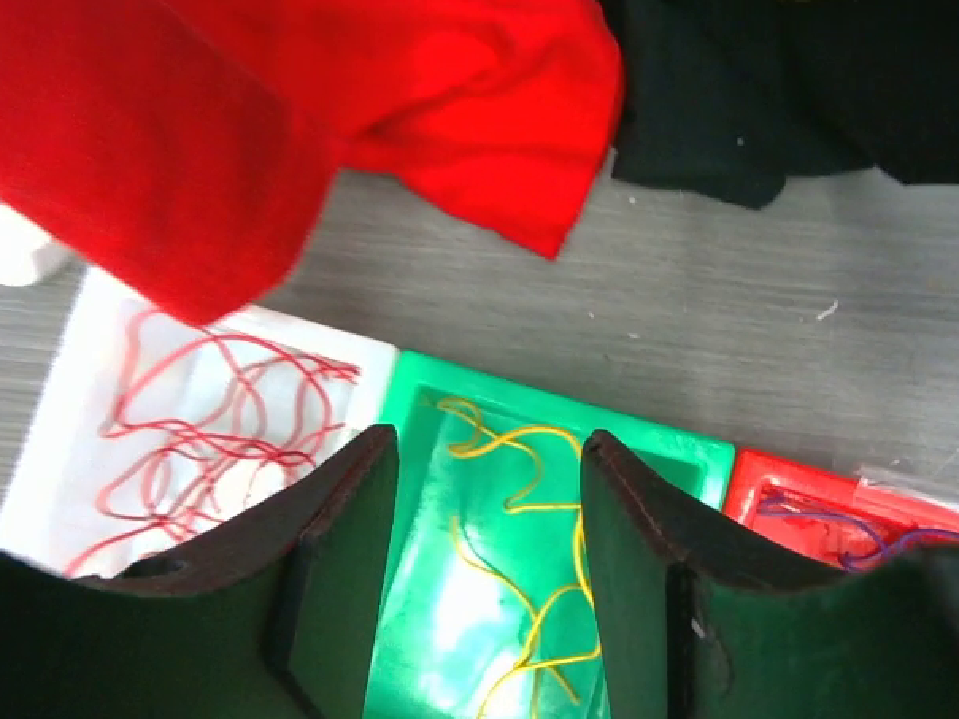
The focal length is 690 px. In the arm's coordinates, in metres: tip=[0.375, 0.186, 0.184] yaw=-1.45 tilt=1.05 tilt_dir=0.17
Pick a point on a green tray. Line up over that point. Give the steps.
Green tray: at (453, 629)
Spot straight below the gripper: (518, 462)
Error right in the picture ≈ -0.030 m
Error up in the picture ≈ -0.073 m
Picture right, in the arm's axes = (cos(yaw), sin(yaw)) = (cos(-1.45), sin(-1.45)) = (0.121, -0.993)
Picture up, in the arm's axes = (-sin(yaw), cos(yaw)) = (0.993, 0.121)
Move = error right × picture right + error up × picture up = -0.030 × (0.121, -0.993) + (-0.073) × (0.993, 0.121) = (-0.076, 0.021) m
Goal = tip + move = (0.375, 0.186) + (-0.076, 0.021) = (0.299, 0.207) m
Length of the move = √((-0.076)² + 0.021²) = 0.079 m
Already lined up (within 0.02 m)? 0.079 ≥ 0.02, so no
